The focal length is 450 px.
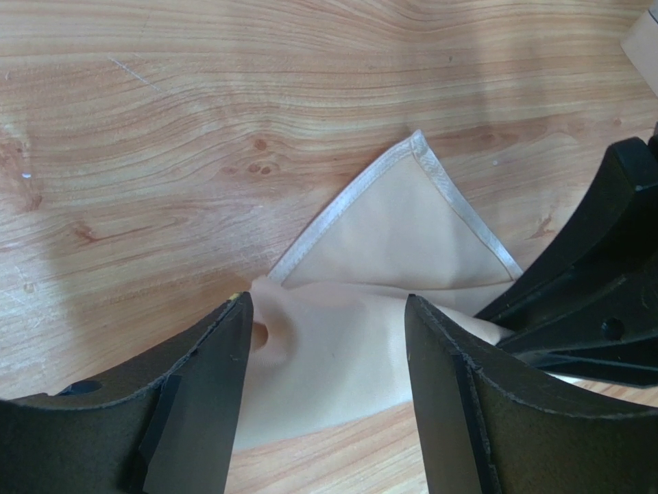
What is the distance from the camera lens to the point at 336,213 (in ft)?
0.701

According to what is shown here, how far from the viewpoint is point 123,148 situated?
169 mm

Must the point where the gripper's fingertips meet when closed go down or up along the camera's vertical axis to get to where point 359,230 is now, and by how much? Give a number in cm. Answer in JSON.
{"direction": "up", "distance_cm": 2.8}

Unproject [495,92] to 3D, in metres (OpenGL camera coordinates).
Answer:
(0.099, 0.091, -0.262)

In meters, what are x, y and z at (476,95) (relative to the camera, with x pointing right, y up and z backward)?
(0.085, 0.087, -0.255)

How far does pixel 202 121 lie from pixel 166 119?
0.56 inches

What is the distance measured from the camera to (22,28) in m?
0.153

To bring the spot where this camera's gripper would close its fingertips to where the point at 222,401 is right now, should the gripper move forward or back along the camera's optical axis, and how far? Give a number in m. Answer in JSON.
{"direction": "back", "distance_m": 0.040}

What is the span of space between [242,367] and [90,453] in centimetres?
8.0

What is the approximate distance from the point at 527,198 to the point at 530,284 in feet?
0.340

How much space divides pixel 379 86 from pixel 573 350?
0.497ft

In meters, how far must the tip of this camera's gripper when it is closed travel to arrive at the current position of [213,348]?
0.056

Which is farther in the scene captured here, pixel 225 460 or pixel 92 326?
pixel 92 326

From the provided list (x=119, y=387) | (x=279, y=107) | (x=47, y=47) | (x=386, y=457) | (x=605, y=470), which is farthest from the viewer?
(x=386, y=457)

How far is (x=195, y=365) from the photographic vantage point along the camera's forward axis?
8.8cm

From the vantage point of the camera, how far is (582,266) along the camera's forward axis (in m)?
0.175

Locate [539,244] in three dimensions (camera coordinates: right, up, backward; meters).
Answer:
(0.136, 0.002, -0.285)

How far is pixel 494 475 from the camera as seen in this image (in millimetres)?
69

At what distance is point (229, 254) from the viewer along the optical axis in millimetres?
190

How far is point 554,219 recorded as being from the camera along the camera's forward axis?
0.292 meters

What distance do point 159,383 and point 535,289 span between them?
16.6cm

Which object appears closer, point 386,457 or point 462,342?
point 462,342

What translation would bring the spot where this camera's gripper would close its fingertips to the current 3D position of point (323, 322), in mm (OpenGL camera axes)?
(-2, -11, -34)

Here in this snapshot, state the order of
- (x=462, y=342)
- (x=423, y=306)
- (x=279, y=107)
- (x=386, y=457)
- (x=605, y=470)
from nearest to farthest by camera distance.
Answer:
(x=605, y=470) < (x=462, y=342) < (x=423, y=306) < (x=279, y=107) < (x=386, y=457)

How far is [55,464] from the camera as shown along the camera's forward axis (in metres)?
0.049

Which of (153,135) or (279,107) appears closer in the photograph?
(153,135)

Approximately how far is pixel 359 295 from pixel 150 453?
0.141 meters
